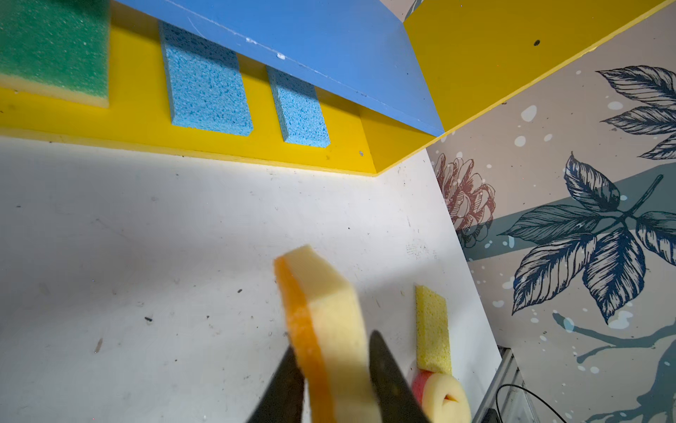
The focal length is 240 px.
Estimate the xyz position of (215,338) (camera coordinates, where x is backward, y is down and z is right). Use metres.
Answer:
(-0.206, 0.107, -0.105)

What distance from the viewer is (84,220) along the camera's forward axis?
177mm

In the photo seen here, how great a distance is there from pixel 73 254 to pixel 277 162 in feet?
0.635

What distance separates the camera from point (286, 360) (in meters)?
0.078

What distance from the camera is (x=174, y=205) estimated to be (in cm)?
21.9

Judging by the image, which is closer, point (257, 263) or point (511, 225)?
point (257, 263)

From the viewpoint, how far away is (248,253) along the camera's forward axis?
0.249m

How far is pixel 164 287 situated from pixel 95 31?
7.98 inches

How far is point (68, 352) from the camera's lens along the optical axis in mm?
152

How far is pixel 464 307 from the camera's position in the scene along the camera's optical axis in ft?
1.715

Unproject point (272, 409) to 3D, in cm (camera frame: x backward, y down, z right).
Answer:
(-6.0, 4.8, -1.6)

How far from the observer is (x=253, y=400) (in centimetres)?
20.9

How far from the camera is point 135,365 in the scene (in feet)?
0.556

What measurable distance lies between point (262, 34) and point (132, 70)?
6.11 inches

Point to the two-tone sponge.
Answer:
[330,304]

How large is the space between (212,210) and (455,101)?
0.347 m

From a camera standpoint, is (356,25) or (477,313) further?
(477,313)

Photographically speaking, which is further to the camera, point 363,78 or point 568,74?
point 568,74
